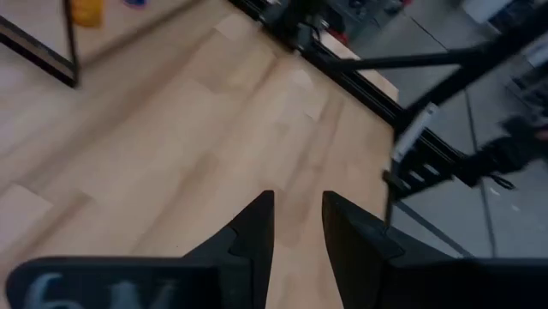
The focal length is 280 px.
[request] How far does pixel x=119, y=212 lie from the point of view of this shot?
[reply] About 317 mm.
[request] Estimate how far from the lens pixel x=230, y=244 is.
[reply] About 64 mm.
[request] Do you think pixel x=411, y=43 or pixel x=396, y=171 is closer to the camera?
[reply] Pixel x=396, y=171.
